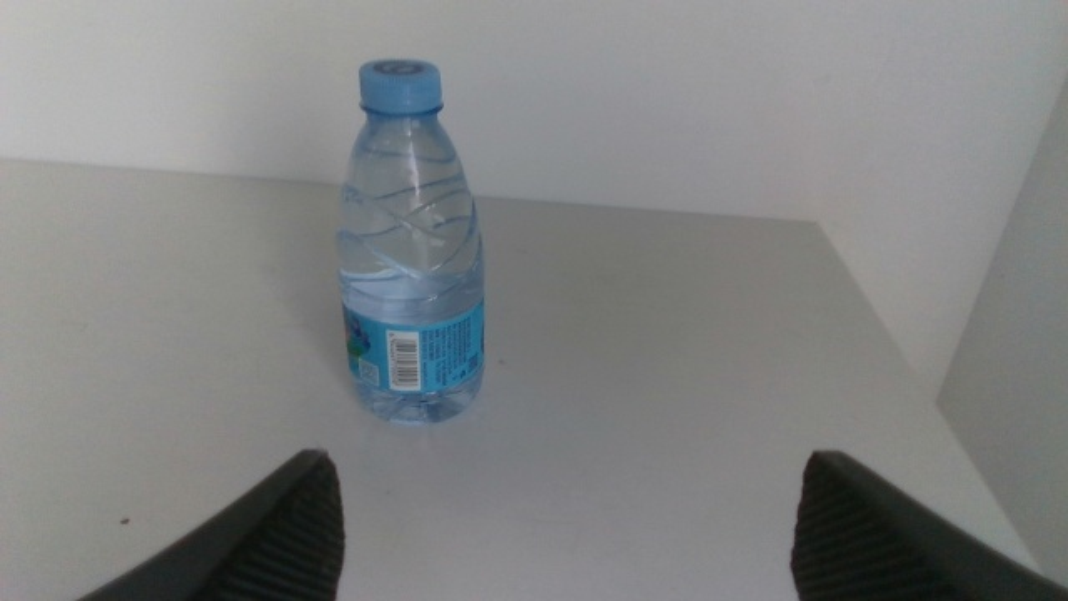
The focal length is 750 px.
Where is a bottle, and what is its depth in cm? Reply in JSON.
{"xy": [409, 239], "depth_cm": 32.2}
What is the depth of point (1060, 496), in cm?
53.6
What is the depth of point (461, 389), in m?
0.369
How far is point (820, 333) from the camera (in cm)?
47.2
